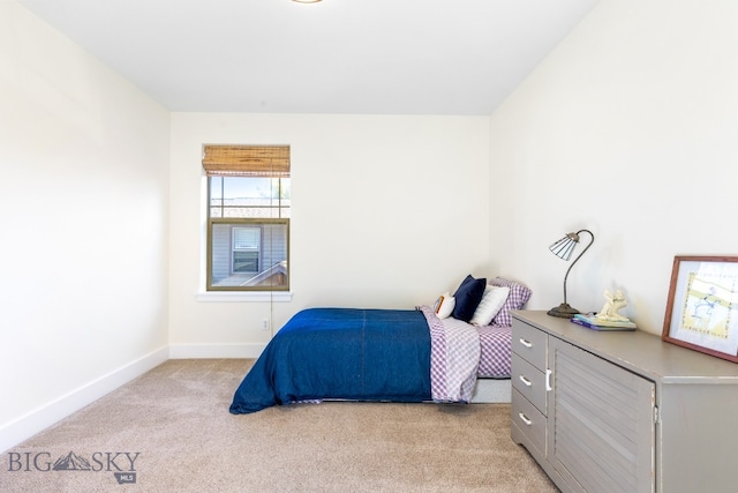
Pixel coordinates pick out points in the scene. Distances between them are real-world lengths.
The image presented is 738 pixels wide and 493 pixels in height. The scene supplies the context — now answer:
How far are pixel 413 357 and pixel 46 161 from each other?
266 centimetres

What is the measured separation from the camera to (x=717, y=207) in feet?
4.39

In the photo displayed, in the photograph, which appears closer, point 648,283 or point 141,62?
point 648,283

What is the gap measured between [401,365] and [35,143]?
2.68 metres

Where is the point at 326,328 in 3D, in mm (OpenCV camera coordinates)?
(-311, 605, 2666)

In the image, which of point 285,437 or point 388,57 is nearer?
point 285,437

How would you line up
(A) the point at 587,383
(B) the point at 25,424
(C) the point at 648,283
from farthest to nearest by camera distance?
1. (B) the point at 25,424
2. (C) the point at 648,283
3. (A) the point at 587,383

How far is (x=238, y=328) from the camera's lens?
3.71m

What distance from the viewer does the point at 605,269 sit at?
196 centimetres

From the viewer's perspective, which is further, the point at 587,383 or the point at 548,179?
the point at 548,179

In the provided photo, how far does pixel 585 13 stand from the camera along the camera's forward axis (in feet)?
6.94

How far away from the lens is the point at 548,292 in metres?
2.56

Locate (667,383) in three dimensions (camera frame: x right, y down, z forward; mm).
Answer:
(859, 396, 1040)

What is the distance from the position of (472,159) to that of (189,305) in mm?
3291

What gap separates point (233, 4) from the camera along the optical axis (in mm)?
2053

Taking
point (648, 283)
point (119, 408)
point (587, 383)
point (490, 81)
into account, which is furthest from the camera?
point (490, 81)

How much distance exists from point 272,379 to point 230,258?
5.78ft

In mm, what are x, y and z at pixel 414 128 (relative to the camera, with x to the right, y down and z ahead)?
(475, -1228, 3766)

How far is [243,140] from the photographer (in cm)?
373

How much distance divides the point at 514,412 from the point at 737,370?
1.16 m

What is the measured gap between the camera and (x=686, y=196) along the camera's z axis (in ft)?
4.80

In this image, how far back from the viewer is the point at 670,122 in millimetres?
1545

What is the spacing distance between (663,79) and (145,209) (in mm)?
3754
